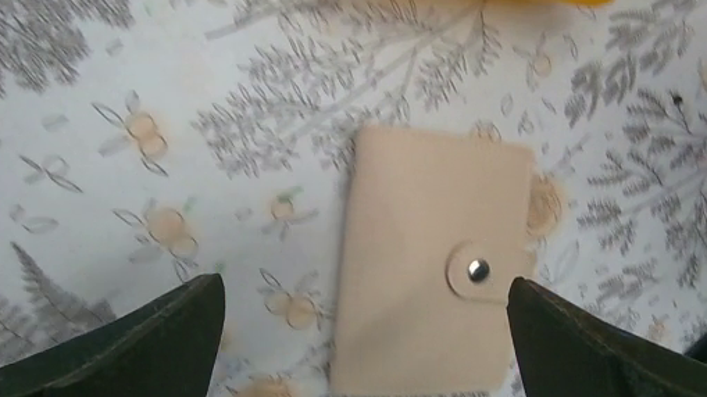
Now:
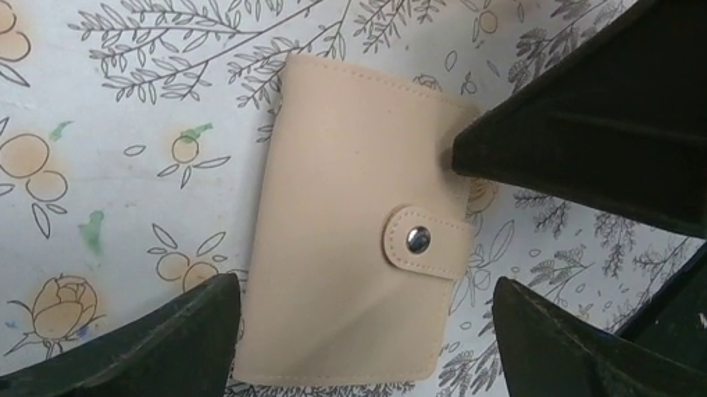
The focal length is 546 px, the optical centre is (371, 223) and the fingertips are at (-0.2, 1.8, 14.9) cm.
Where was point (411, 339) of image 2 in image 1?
[478, 356]
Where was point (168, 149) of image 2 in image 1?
[269, 210]
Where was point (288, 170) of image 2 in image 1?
[361, 219]
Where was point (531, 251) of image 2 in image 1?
[598, 269]
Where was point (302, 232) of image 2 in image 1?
[377, 271]
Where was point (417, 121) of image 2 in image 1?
[470, 168]
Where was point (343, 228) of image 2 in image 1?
[412, 265]
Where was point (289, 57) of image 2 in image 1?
[361, 124]
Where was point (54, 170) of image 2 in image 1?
[188, 234]
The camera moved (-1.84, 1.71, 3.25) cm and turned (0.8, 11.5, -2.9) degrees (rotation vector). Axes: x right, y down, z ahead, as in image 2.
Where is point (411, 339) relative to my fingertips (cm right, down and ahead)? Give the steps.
In image 1: (478, 356)
Lens distortion: small
With the camera's turn undone = (478, 356) rotated by (-0.8, -11.5, 2.9) degrees = (360, 364)
Disparity in x = 360 - 411 = -51 px
Pixels from centre = 360 - 371 = -11 px
Depth = (focal length × move right - pixels from centre × move ahead) / disparity = (546 × (-1.84) - (-11) × 3.25) / (-51) = (-1004.64 - (-35.75)) / (-51) = -968.89 / (-51) = 19.0 cm
Right of the camera = (x - centre x) × depth / focal length = (411 - 371) × 19.0 / 546 = 1.4 cm
Down from the camera = (y - centre y) × depth / focal length = (339 - 223) × 19.0 / 546 = 4.0 cm
From the fingertips = (right, down, depth) - fingertips = (1.4, 4.0, 19.0) - (-0.2, 1.8, 14.9) = (1.6, 2.2, 4.1) cm
Between the fingers? no
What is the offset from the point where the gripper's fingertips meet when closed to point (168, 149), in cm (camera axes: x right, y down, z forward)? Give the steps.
In image 1: (269, 210)
Lens distortion: small
With the camera's turn undone = (269, 210) rotated by (-0.8, -11.5, 2.9) degrees = (150, 209)
Disparity in y = 209 - 149 = 60 px
Pixels from centre = 209 - 223 = -14 px
Depth = (focal length × move down - pixels from centre × move ahead) / disparity = (546 × 1.71 - (-14) × 3.25) / 60 = (933.66 - (-45.5)) / 60 = 979.16 / 60 = 16.3 cm
Right of the camera = (x - centre x) × depth / focal length = (168 - 371) × 16.3 / 546 = -6.1 cm
Down from the camera = (y - centre y) × depth / focal length = (149 - 223) × 16.3 / 546 = -2.2 cm
From the fingertips = (right, down, depth) - fingertips = (-6.1, -2.2, 16.3) - (-0.2, 1.8, 14.9) = (-5.9, -4.0, 1.4) cm
Between the fingers? no
